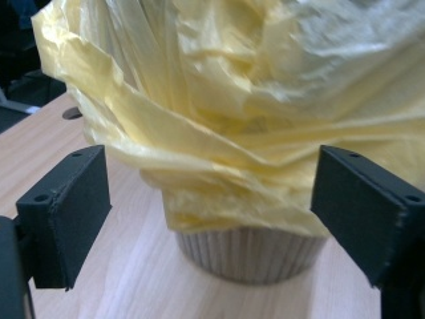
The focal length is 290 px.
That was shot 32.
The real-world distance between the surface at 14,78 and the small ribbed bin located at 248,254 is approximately 97 in.
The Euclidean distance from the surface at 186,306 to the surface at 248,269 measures 3 in.
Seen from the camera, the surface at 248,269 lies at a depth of 11 in.
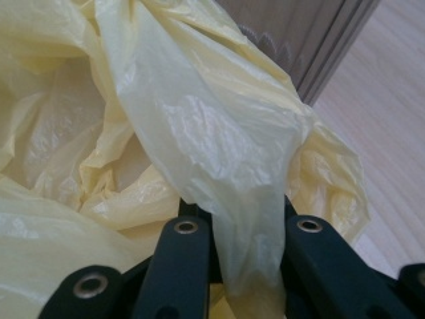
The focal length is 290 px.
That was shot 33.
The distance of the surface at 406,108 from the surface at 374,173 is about 4 in.
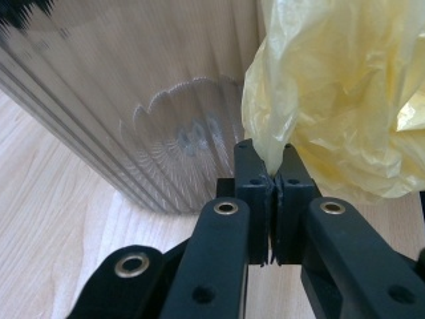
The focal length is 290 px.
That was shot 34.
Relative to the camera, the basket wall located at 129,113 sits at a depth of 6 in.
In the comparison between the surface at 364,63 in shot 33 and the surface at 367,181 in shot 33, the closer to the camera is the surface at 367,181 in shot 33.
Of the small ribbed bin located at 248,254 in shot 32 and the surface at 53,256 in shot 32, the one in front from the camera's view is the surface at 53,256 in shot 32.
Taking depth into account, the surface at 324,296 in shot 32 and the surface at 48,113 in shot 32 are 21 in apart.
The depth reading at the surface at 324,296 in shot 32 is 11 in.
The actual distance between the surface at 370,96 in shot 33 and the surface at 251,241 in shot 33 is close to 9 in.
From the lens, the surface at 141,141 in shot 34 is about 6 in away.
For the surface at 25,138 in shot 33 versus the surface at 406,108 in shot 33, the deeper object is the surface at 406,108 in shot 33.
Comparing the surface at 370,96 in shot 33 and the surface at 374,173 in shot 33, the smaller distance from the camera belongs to the surface at 374,173 in shot 33.
